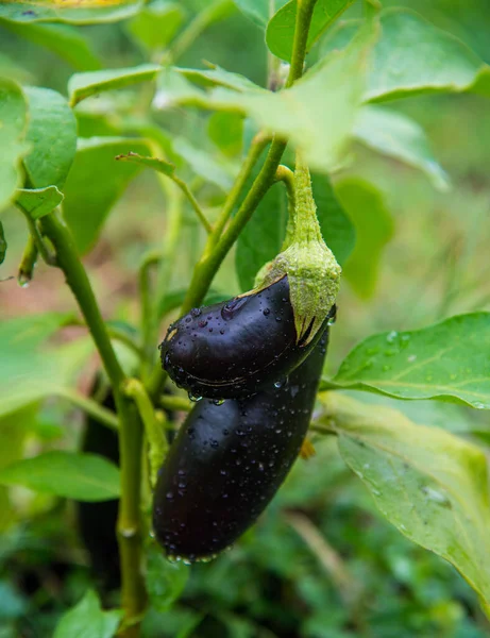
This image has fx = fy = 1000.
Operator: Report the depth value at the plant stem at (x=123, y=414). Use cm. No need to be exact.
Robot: 51 cm.
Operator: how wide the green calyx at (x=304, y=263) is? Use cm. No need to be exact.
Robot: 3 cm.
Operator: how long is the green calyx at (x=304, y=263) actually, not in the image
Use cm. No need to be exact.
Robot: 8 cm.
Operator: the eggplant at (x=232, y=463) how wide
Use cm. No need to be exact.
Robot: 5 cm.
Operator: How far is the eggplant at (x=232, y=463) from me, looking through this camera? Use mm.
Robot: 461 mm.
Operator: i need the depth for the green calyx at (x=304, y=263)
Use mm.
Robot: 406 mm.
